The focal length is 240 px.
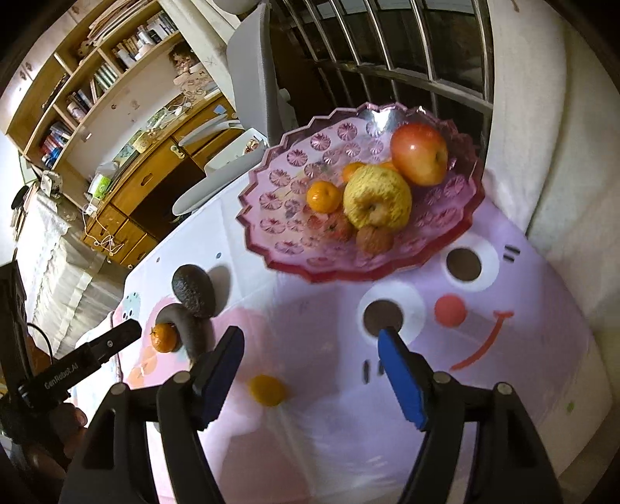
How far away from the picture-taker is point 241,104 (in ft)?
2.091

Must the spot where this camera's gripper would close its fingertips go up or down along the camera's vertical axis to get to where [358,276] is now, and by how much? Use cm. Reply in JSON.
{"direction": "up", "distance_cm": 3.0}

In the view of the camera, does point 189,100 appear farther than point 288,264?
Yes

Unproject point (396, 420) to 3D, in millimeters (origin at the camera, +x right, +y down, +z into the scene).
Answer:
(76, 134, 168)

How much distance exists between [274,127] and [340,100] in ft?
1.094

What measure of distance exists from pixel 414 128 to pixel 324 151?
6.05 inches

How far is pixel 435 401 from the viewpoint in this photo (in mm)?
63

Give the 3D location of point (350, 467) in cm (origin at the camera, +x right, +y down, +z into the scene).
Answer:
(3.7, 18.4, 15.8)

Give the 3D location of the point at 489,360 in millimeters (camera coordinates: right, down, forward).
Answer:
(160, 84, 156)

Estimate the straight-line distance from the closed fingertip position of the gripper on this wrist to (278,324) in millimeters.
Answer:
135

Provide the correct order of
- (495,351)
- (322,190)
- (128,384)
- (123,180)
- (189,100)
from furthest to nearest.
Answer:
(189,100) → (123,180) → (128,384) → (322,190) → (495,351)

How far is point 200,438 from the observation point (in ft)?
0.723

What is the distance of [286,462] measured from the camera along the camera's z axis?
7.07 inches

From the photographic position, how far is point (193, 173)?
139.5 cm

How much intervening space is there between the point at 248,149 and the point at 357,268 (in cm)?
79.0

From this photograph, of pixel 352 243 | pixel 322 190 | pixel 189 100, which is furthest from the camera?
pixel 189 100

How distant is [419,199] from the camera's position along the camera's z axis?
0.237m

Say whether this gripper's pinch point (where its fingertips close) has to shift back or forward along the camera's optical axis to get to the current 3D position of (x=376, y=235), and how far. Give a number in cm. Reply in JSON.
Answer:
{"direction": "forward", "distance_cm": 6.6}

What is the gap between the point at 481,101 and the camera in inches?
8.68

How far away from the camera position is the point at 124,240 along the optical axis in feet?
3.518

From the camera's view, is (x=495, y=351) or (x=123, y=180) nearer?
(x=495, y=351)

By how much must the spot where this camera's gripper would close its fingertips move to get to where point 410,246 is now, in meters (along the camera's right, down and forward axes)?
(0.080, -0.053, 0.050)

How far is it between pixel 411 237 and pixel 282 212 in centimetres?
15.8

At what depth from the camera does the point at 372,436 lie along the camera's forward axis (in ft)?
0.550

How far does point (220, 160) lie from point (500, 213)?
2.977 ft

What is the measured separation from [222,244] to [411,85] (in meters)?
0.465

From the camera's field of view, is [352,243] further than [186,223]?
No
